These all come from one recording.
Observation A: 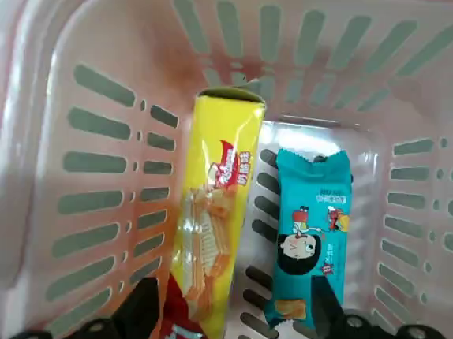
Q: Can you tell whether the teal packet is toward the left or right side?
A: right
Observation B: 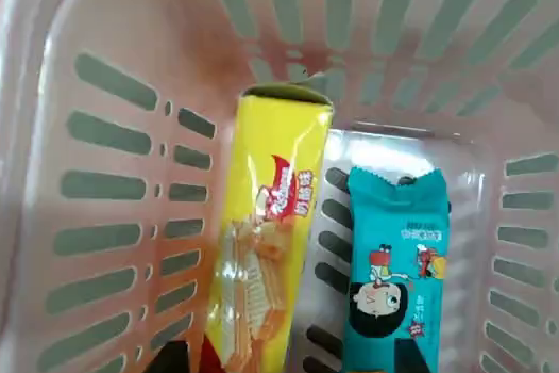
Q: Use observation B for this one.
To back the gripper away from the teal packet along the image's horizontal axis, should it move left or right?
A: left
